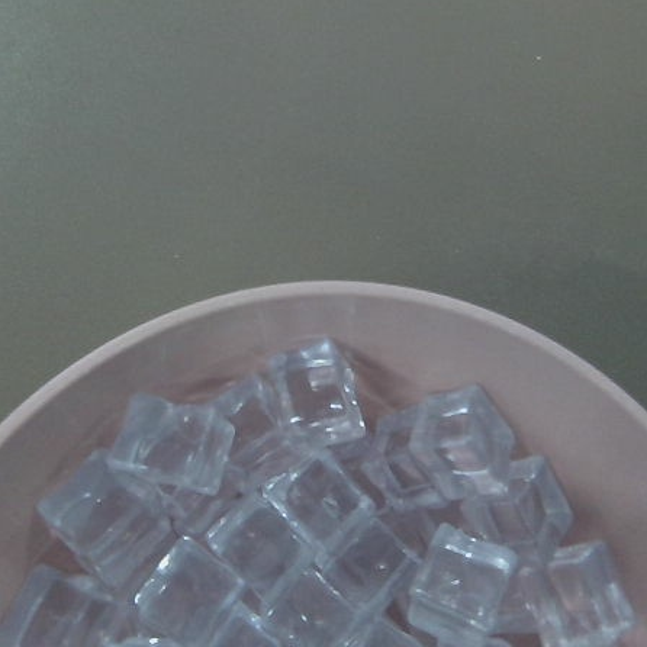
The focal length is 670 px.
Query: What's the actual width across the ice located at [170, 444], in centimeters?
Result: roughly 2.9 cm
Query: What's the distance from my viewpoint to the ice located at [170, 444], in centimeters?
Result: roughly 17.7 cm
